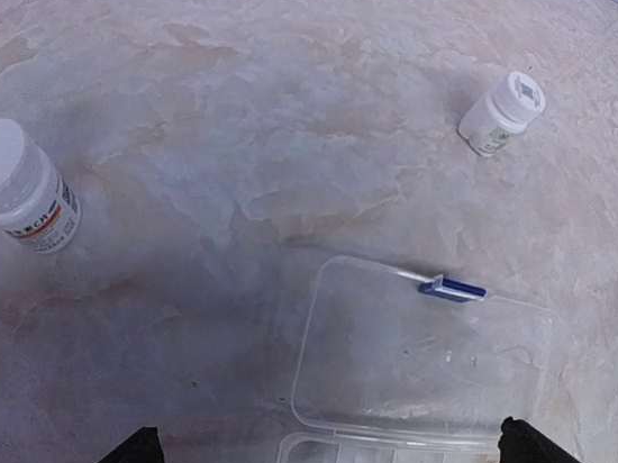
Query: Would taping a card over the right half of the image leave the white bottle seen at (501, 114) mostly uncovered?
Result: no
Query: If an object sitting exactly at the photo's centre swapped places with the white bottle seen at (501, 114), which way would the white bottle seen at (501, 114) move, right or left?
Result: left
